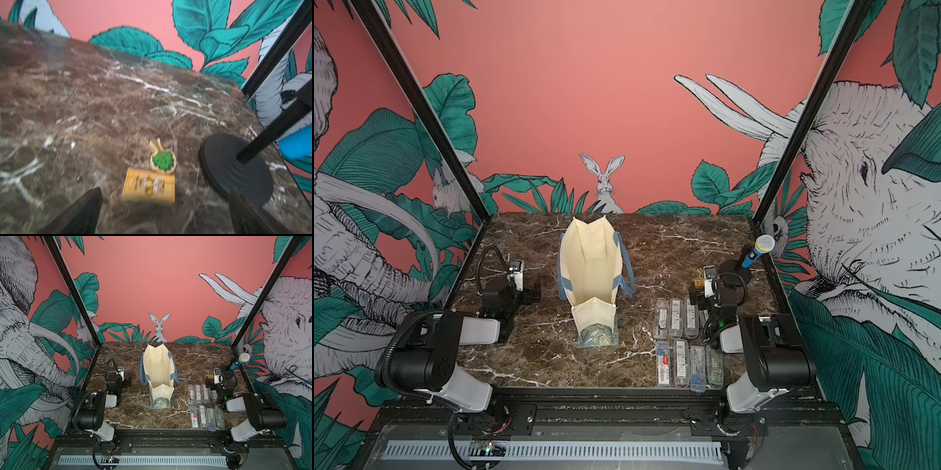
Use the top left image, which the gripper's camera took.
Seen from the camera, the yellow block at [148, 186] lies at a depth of 0.156 m.
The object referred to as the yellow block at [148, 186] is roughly 0.061 m long.
